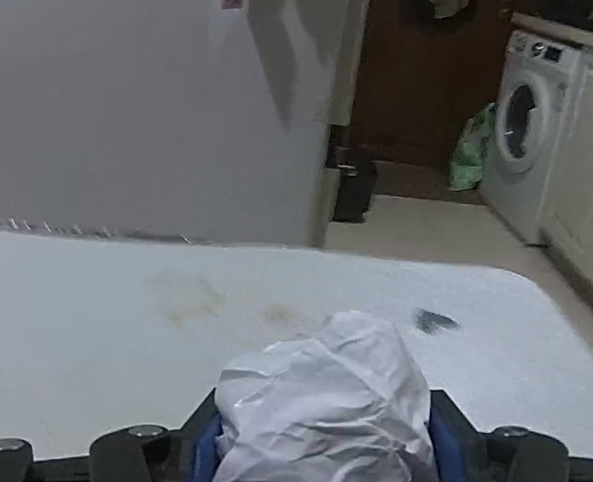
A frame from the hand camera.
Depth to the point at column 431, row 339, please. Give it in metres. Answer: 0.38 meters
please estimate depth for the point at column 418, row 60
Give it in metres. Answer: 2.97 meters
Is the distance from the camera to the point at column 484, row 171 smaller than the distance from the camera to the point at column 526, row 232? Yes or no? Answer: no
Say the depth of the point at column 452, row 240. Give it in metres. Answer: 2.48 meters
